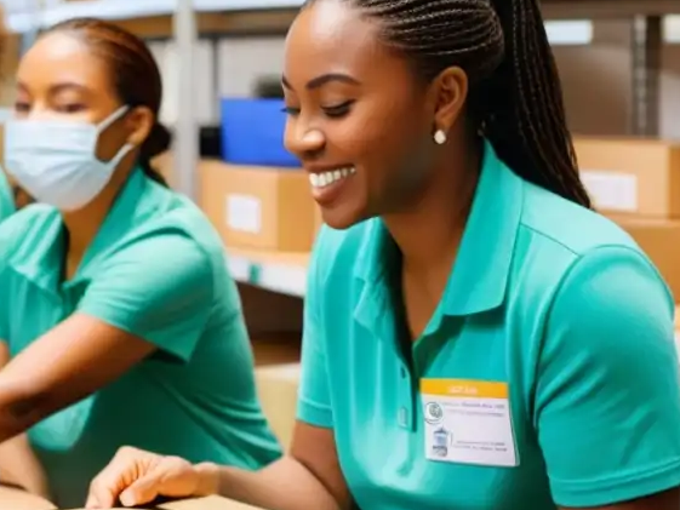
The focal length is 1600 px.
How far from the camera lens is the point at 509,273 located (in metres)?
1.41

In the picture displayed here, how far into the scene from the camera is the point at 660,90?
332 cm

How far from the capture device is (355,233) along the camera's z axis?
5.29ft

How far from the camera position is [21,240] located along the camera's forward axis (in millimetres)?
2187

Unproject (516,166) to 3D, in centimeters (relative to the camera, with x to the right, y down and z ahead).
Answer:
(17, -8, 151)

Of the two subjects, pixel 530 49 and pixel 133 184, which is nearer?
pixel 530 49

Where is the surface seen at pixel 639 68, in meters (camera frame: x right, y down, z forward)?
(0.62, -0.39, 3.35)

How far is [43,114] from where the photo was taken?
2.17 m

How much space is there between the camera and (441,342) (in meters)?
1.47

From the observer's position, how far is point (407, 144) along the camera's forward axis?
1.41 m

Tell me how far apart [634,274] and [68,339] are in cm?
78

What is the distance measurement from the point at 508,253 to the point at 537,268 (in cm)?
4

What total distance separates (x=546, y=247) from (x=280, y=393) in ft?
4.97

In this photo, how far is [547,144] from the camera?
1.50m

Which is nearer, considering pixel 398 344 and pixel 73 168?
pixel 398 344

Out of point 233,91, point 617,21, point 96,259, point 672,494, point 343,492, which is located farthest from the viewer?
point 233,91

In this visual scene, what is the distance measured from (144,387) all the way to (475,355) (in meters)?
0.69

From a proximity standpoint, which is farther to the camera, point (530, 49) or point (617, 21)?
point (617, 21)

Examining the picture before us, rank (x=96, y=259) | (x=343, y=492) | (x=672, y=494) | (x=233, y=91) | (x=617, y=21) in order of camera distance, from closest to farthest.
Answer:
(x=672, y=494) < (x=343, y=492) < (x=96, y=259) < (x=617, y=21) < (x=233, y=91)

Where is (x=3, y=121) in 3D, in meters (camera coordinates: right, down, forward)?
(-0.98, -0.39, 4.60)

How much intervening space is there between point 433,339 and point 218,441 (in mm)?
655

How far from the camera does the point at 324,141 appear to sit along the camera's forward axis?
140 cm

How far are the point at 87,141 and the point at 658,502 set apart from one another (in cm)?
105
